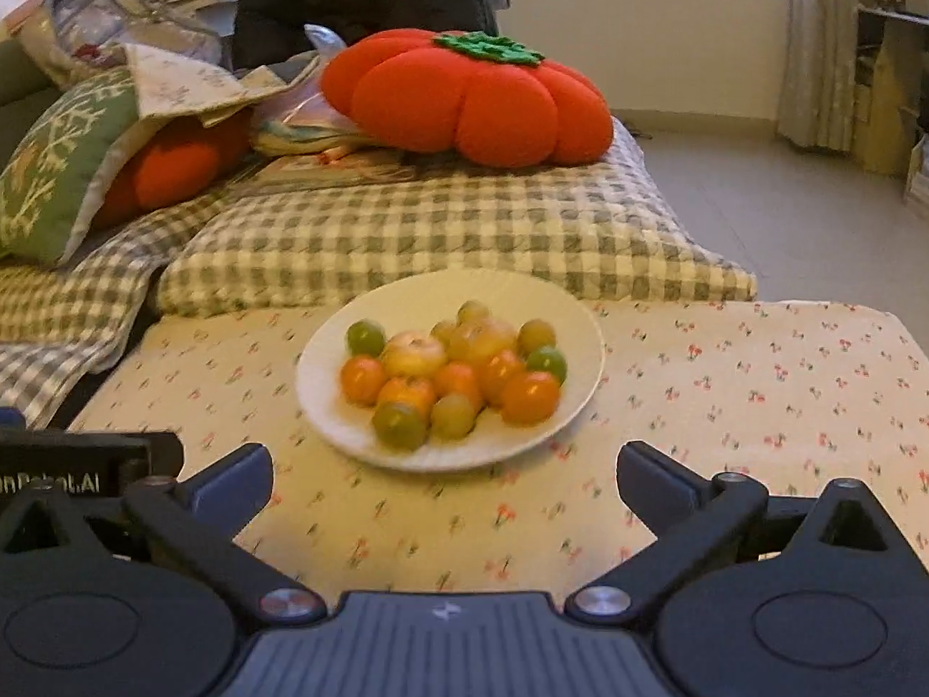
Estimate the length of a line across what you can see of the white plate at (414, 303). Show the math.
Physical size ~ 21.0 cm
Edge pixels: (299, 401), (602, 339)
Size in the image = sqrt((602 - 299)**2 + (401 - 339)**2) = 309 px
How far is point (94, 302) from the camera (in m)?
0.485
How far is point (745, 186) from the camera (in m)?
1.619
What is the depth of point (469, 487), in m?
0.320
